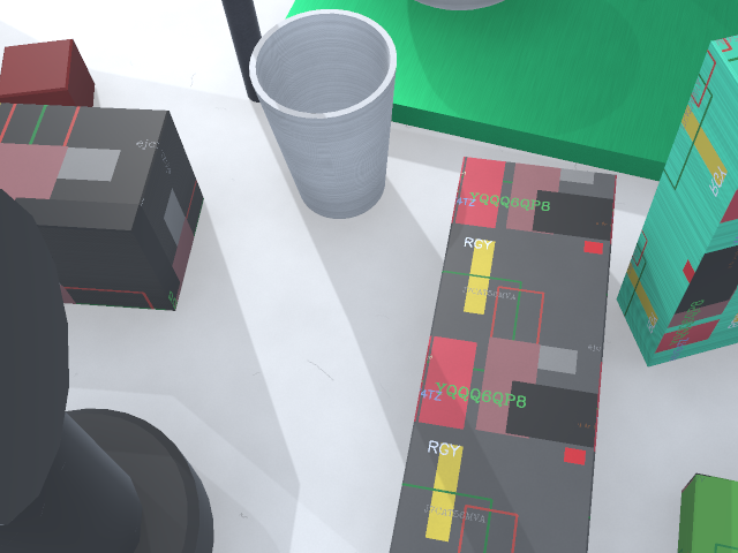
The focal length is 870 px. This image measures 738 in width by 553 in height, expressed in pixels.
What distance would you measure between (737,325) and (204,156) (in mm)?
297

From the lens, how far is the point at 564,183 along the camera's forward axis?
15.47 inches

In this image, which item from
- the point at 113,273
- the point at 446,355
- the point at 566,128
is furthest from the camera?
the point at 566,128

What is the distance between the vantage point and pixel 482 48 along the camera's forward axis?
1.660 feet

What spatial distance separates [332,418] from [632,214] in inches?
7.56

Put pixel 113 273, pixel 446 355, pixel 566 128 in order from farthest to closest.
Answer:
1. pixel 566 128
2. pixel 113 273
3. pixel 446 355

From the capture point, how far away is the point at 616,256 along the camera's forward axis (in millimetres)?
448

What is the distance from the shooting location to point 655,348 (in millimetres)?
399

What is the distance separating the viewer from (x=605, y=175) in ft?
1.291

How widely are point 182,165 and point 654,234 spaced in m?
0.233

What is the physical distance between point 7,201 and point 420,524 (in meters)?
0.184

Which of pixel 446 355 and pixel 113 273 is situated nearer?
pixel 446 355

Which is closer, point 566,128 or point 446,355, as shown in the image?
point 446,355

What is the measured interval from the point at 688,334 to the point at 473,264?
0.106 meters

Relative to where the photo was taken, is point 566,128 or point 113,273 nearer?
point 113,273

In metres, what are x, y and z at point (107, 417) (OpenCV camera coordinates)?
(-0.115, 0.062, 0.384)

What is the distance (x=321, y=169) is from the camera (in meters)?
0.426

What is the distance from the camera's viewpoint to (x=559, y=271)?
0.370 meters

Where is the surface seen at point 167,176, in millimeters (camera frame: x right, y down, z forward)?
(-98, -49, 425)

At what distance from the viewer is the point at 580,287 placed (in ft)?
1.199

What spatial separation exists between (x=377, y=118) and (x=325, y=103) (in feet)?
0.221

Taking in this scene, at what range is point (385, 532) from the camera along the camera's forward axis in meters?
0.385

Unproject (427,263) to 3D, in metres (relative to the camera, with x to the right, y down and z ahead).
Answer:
(0.030, -0.007, 0.454)
